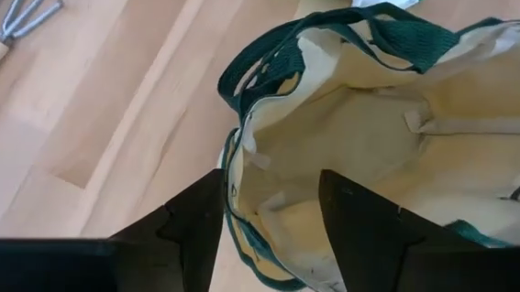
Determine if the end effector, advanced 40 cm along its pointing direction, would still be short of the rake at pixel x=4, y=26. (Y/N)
N
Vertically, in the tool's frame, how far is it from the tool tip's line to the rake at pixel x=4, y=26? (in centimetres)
5 cm up
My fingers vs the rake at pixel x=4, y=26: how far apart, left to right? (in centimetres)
22 cm to the left
